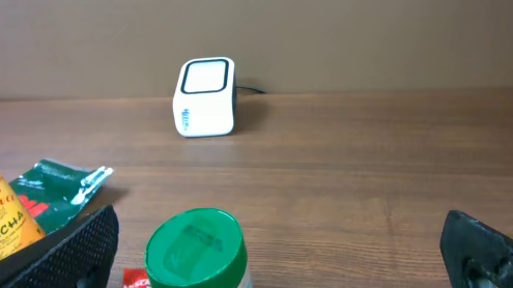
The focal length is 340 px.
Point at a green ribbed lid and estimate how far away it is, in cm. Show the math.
Pixel: (196, 257)
Edge pixels: (146, 249), (245, 249)
Span in pixels = 245 − 146 = 99 px
Actual span ≈ 6.6 cm
Distance = focal length × actual span / span in pixels = 340 × 6.6 / 99 = 22.7 cm
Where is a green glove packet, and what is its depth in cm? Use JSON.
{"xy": [56, 188], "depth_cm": 40.2}
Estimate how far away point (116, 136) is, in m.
0.54
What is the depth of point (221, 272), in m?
0.20
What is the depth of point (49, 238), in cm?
7.2
